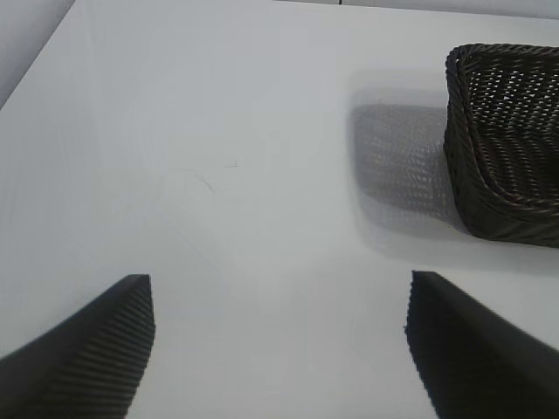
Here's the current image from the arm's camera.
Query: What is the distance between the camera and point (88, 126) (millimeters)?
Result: Approximately 481 mm.
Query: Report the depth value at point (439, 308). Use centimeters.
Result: Approximately 10.4 cm.
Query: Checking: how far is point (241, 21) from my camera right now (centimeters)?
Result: Approximately 61.8 cm.
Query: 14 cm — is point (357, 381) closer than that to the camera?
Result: No.
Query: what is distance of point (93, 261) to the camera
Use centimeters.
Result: Approximately 38.5 cm.
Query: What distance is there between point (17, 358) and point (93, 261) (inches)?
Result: Approximately 12.9 in.
